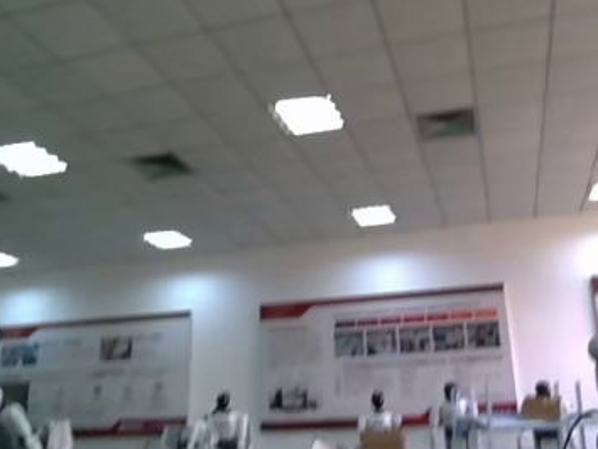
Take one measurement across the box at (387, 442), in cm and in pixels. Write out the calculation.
Real size ≈ 20.5 cm
Opposite edges: (360, 442), (404, 442)
Size in pixels = 404 − 360 = 44 px
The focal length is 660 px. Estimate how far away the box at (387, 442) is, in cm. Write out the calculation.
Distance from the camera = focal length × real size / size in pixels = 660 × 20.5 / 44 = 307.5 cm
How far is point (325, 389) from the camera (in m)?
3.802
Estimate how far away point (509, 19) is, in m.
2.294
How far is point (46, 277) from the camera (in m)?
4.608
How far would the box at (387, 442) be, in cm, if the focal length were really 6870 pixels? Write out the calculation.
Distance from the camera = focal length × real size / size in pixels = 6870 × 20.5 / 44 = 3200.8 cm
